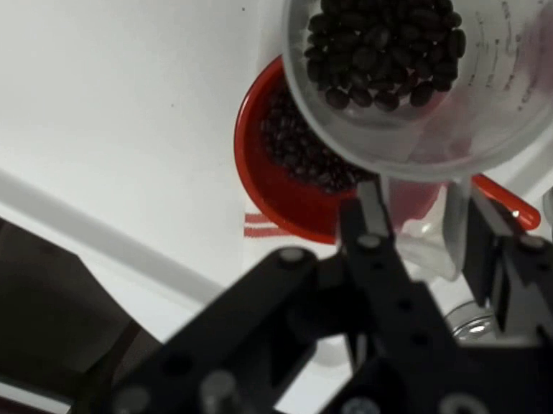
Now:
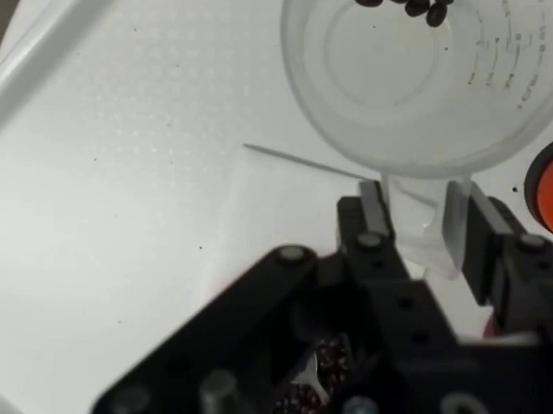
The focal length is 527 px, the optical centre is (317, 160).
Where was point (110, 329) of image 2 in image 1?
[162, 113]
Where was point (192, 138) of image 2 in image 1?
out of view
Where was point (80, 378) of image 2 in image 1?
[140, 171]
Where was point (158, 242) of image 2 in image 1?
[197, 8]
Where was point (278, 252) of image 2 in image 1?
on the gripper
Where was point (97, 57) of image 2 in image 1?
out of view
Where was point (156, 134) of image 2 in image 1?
out of view
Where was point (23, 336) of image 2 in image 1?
[74, 139]
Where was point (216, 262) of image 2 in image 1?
[260, 20]
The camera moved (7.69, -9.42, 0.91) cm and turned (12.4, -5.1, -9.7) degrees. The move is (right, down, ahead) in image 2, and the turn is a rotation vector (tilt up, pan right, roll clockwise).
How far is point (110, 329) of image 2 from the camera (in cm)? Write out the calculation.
Match in image 1: (162, 113)
Lens distortion: small
Without the rotation = (162, 113) rotated by (-12.4, 5.1, 9.7) degrees = (212, 206)
Parallax in y = 206 − 329 = -123 px
Pixels from centre = 206 − 160 = 46 px
Depth = (focal length × move down − pixels from centre × move ahead) ÷ parallax = (527 × (-9.42) − 46 × 0.91) ÷ (-123) = (-4964.34 − 41.86) ÷ (-123) = -5006.2 ÷ (-123) = 40.7 cm
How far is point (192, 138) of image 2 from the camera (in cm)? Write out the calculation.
Match in image 1: out of view, so can't triangulate
Depth ≈ 35.7 cm
